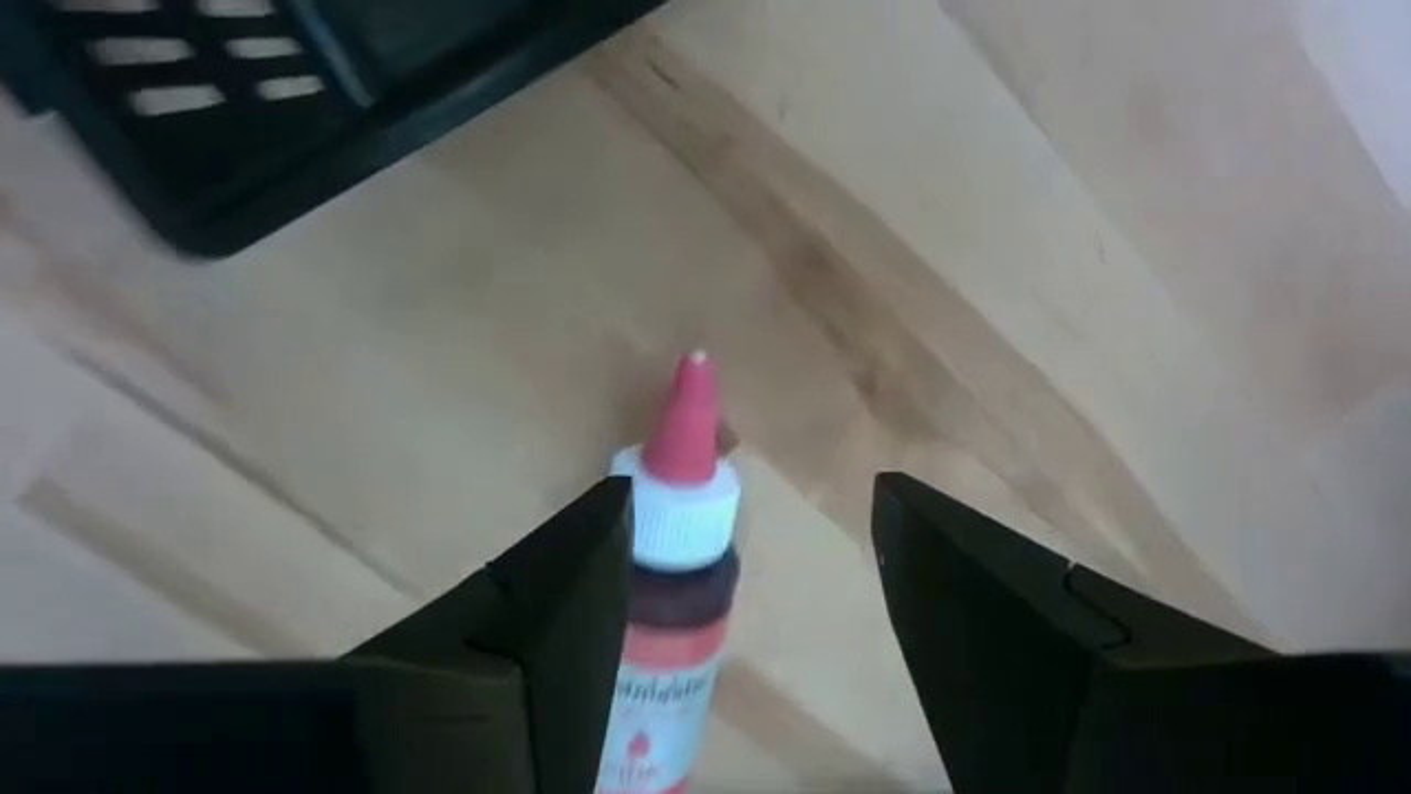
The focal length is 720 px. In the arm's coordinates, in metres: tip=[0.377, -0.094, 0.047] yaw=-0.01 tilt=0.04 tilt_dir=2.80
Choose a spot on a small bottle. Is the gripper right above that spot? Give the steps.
Small bottle: at (684, 477)
Spot straight below the gripper: (759, 392)
Error right in the picture ≈ -0.016 m
Error up in the picture ≈ -0.010 m
Picture right, in the arm's axes = (cos(yaw), sin(yaw)) = (cos(-0.01), sin(-0.01)) = (1.000, -0.010)
Picture up, in the arm's axes = (-sin(yaw), cos(yaw)) = (0.010, 1.000)
Move = error right × picture right + error up × picture up = -0.016 × (1.000, -0.010) + (-0.010) × (0.010, 1.000) = (-0.016, -0.010) m
New position = tip + move = (0.377, -0.094) + (-0.016, -0.010) = (0.361, -0.104) m
Length of the move = √((-0.016)² + (-0.010)²) = 0.019 m
Lined up (within 0.02 m)? 0.019 < 0.02, so yes
